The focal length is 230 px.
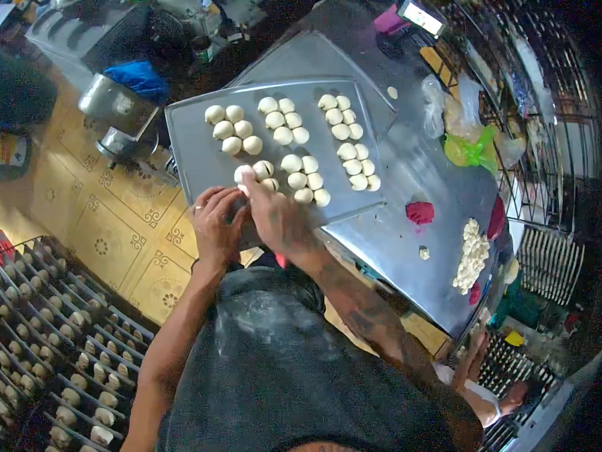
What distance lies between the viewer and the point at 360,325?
0.370 metres

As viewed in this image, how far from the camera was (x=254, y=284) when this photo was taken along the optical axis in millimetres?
459

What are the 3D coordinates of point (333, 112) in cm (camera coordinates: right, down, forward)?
(7.7, -24.7, 46.5)

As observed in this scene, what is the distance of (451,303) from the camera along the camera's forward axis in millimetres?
925

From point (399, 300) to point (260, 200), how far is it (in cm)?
149.1

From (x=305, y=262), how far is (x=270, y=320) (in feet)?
0.367

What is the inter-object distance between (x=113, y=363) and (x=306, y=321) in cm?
103.0

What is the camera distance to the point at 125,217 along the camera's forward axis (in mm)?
1061

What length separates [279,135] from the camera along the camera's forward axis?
1.431 ft

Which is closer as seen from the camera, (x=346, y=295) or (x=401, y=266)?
(x=346, y=295)

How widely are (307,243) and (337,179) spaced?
19.3 cm

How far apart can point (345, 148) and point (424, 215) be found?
417mm

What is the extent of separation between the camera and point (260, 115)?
449 millimetres

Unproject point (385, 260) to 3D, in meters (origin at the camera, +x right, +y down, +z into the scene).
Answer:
(0.274, 0.108, 0.710)

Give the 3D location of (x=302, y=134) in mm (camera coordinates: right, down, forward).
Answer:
(6, -187, 451)

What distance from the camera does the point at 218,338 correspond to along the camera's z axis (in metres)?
0.291

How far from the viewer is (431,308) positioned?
2.830 feet

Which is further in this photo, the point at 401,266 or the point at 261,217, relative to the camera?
the point at 401,266

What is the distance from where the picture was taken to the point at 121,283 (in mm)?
1093

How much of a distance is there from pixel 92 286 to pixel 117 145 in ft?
3.250
